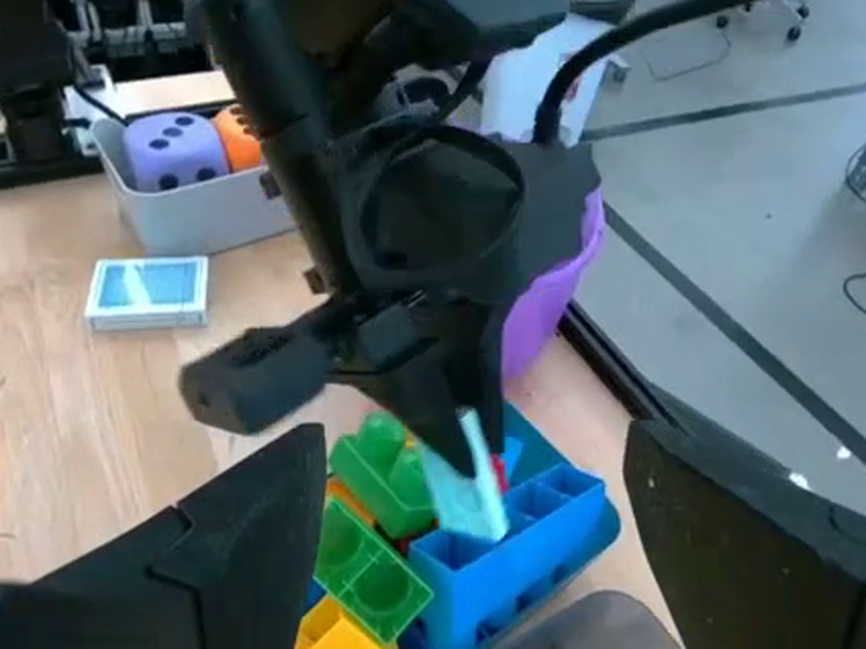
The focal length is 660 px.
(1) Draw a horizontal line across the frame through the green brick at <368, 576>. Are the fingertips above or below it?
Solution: above
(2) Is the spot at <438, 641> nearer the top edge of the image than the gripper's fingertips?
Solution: no
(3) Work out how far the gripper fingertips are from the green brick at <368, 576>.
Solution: 8.3 inches
